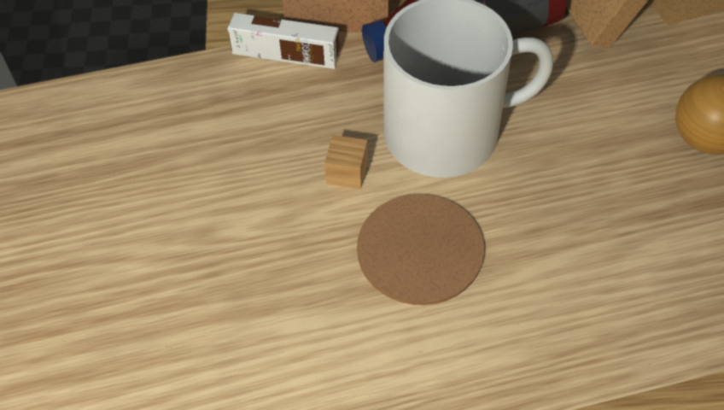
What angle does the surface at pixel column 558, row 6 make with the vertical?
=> ~13 degrees
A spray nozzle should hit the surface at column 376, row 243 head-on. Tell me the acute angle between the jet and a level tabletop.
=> ~90 degrees
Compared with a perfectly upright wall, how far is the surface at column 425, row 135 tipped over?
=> ~0 degrees
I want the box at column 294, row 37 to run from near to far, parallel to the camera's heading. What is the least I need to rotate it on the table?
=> ~77 degrees
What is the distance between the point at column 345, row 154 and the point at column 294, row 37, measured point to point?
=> ~12 cm
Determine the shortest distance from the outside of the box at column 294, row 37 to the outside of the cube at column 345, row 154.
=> ~9 cm
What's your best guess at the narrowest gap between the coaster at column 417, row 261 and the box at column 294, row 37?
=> ~13 cm
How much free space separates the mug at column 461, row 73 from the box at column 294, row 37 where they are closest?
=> ~6 cm
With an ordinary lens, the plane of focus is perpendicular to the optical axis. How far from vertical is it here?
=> ~56 degrees
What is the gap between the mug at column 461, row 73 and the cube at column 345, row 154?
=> ~2 cm
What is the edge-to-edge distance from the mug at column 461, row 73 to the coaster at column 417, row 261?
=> ~2 cm
